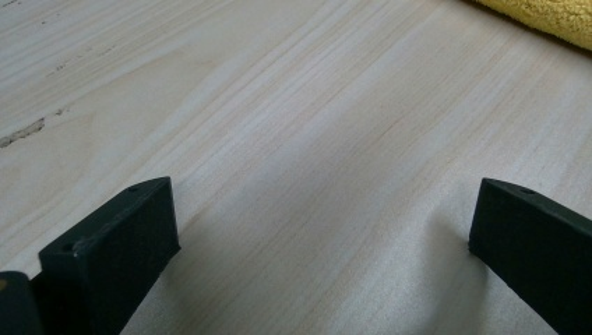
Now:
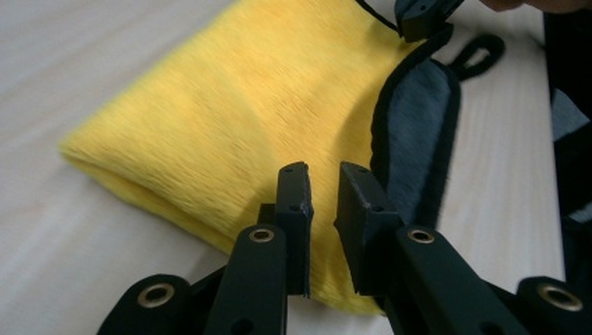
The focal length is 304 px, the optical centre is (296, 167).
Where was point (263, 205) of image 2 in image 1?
on the gripper
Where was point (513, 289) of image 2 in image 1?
out of view
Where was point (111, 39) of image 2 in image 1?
out of view
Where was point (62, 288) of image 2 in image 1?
[358, 28]
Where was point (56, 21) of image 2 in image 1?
out of view
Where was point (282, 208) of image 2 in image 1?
on the gripper
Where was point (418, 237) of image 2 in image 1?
on the gripper
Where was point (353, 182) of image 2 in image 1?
on the gripper
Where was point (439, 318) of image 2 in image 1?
on the gripper
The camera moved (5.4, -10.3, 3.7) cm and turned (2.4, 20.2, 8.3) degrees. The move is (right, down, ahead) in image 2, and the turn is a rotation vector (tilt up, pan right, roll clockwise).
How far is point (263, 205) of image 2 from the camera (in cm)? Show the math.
Same point in image 1: it moves with the camera, so can't triangulate
Depth by eye ≈ 9.6 cm
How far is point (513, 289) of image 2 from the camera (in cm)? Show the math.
Same point in image 1: out of view, so can't triangulate
Depth by eye ≈ 15.3 cm
